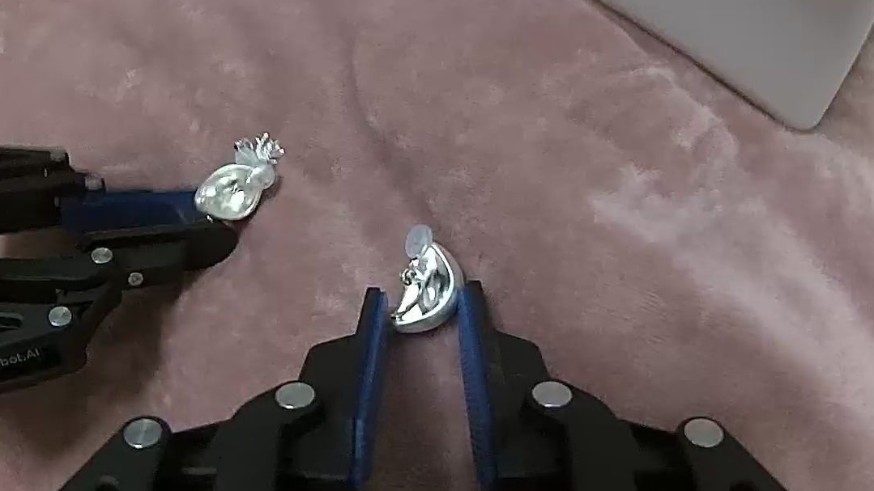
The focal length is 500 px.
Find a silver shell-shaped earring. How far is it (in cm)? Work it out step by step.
Position in the image: (432, 278)
Opposite edges: (421, 332), (438, 244)
Size in the image = √((438 − 421)² + (332 − 244)²) = 90 px
Actual size ≈ 2.3 cm
Distance from the camera = focal length × actual size / size in the image = 500 × 2.3 / 90 = 12.8 cm
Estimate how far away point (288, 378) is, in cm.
12.0
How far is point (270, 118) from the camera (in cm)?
18.3
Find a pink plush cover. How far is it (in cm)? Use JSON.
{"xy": [684, 239], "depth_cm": 12.0}
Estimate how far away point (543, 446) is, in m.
0.071
